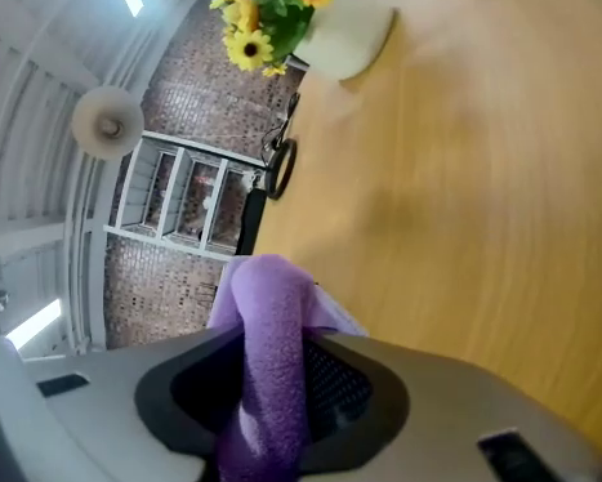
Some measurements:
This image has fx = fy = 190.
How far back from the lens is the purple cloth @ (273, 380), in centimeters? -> about 7.5 centimeters
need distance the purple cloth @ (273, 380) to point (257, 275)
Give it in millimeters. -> about 50 millimeters
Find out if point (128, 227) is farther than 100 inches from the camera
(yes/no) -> no
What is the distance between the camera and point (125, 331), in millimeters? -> about 2207 millimeters
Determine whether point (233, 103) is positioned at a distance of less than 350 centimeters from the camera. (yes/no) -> yes
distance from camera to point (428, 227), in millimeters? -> about 98 millimeters
